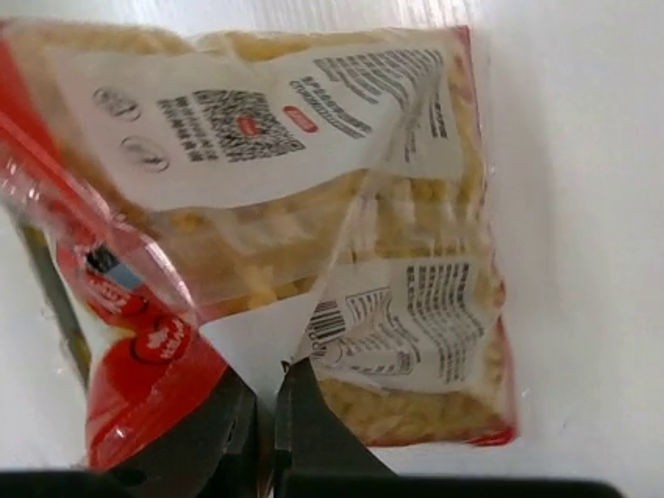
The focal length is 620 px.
What's the depth of the spot at pixel (583,21) in this frame (inches)?
Approximately 10.3 in

What's the depth of the spot at pixel (197,302) in this frame (inches)?
Approximately 4.7 in

What's the depth of the spot at pixel (144,117) in this frame (inches)?
Approximately 5.5 in

What's the depth of the spot at pixel (144,367) in this frame (inches)?
Approximately 5.5 in

What's the depth of the spot at pixel (85,214) in this frame (inches)?
Approximately 4.6 in

What's the depth of the spot at pixel (603,142) in this frame (inches)?
Approximately 10.7 in

What's the distance between the spot at pixel (144,367) and the spot at pixel (133,470) (inches)?
Approximately 2.8 in

Find the depth of the spot at pixel (133,470). Give it in inches.
Approximately 2.9 in

